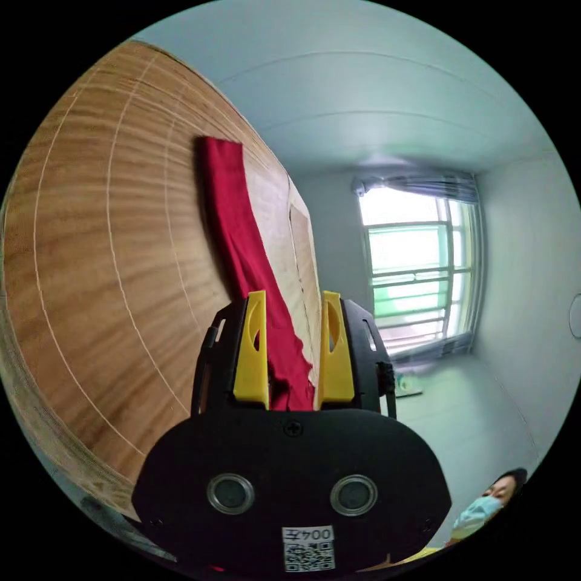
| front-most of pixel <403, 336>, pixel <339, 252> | Pixel <339, 252>. |
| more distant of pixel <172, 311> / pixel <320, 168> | Pixel <320, 168>. |
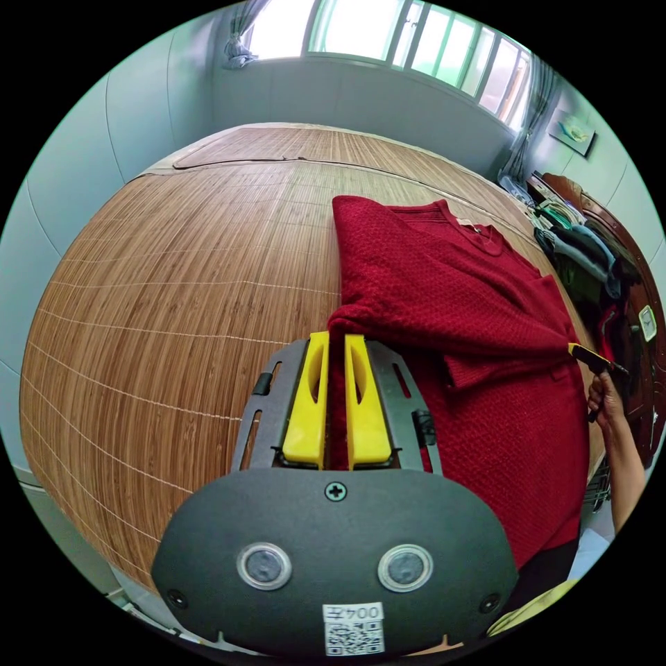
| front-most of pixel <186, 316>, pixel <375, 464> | Pixel <375, 464>. |
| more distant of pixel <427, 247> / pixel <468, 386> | Pixel <427, 247>. |
